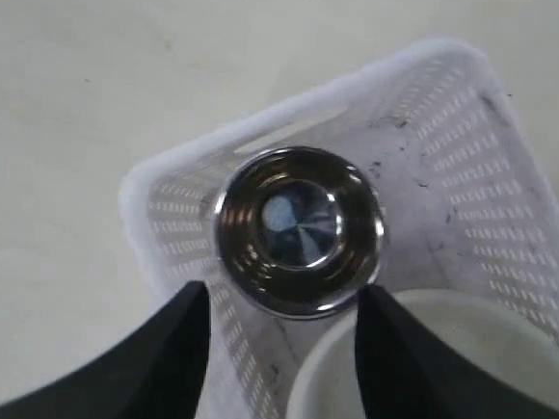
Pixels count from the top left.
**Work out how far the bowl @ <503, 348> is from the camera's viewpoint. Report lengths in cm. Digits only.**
21.5

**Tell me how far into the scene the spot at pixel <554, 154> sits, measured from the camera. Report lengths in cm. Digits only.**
26.0

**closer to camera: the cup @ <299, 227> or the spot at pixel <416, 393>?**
spot at pixel <416, 393>

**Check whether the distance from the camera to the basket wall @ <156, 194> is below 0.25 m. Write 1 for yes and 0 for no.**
1

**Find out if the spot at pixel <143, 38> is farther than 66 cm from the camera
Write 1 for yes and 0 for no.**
0

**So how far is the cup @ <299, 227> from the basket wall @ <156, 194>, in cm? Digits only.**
6.0

